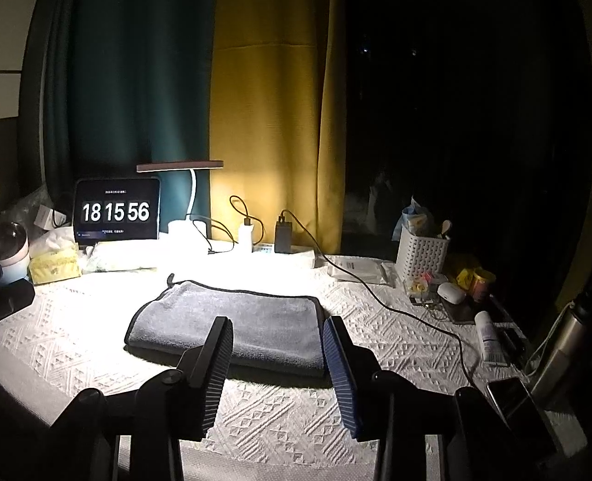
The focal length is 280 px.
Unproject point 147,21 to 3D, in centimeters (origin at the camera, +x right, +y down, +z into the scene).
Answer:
(-36.0, -55.9, 48.2)

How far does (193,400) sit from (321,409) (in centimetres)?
28.5

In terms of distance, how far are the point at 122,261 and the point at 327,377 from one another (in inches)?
18.37

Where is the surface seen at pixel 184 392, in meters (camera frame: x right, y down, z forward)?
(-0.033, 0.045, 0.071)

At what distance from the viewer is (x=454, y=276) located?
61.4cm

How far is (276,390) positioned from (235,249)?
0.39m

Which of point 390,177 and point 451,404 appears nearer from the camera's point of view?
point 451,404

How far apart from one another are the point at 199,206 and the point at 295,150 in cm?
28.4

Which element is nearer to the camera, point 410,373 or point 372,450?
point 372,450

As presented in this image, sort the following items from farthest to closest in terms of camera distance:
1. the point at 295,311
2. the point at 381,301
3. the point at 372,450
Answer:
the point at 381,301
the point at 295,311
the point at 372,450

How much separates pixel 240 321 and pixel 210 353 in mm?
361

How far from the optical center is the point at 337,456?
0.24 m

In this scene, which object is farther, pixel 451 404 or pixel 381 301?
pixel 381 301

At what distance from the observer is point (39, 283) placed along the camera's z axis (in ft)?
1.36

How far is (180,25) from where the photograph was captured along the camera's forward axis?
49.5 centimetres

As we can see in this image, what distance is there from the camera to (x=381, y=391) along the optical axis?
2.92 inches

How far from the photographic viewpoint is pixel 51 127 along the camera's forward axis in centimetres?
52.1

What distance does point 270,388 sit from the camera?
1.069ft

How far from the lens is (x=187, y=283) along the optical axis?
505 millimetres

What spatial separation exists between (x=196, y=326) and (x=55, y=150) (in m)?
0.67

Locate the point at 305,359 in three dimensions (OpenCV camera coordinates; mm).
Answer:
(14, 157, 354)

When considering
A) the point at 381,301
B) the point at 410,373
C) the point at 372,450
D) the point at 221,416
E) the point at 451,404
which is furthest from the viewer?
the point at 381,301

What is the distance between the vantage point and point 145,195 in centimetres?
64.6
